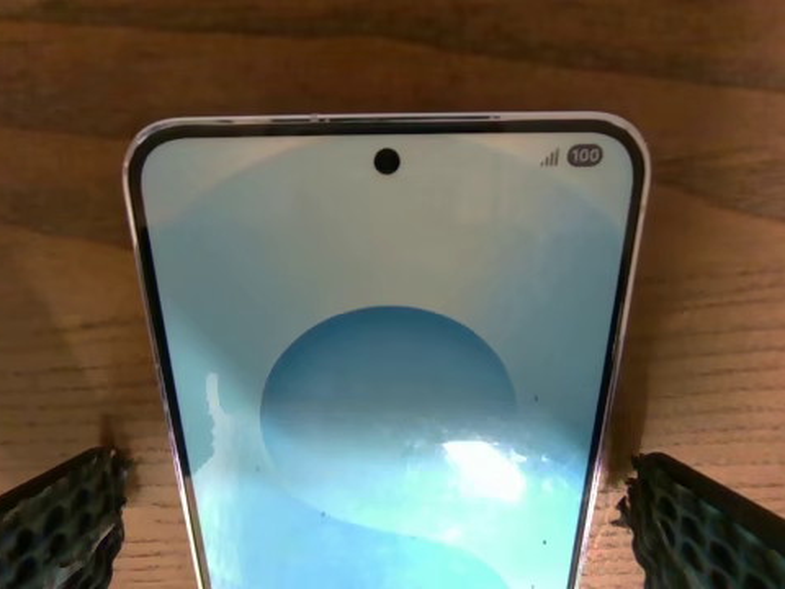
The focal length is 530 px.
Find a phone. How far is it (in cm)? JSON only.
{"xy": [386, 254], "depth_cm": 7.6}
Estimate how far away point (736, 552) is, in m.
0.069
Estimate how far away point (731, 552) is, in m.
0.070
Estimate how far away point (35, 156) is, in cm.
7.5
